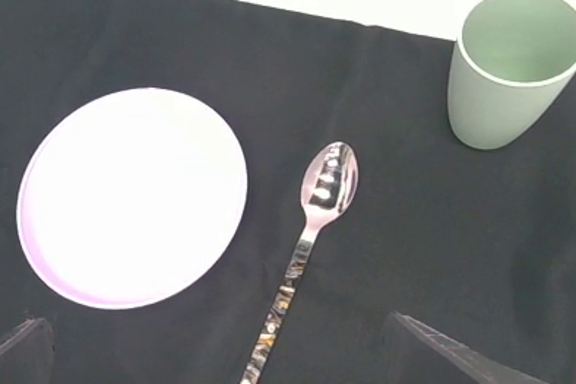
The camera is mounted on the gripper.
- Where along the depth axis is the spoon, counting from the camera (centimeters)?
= 44.2
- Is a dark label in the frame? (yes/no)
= No
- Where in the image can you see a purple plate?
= 132,196
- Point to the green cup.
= 512,66
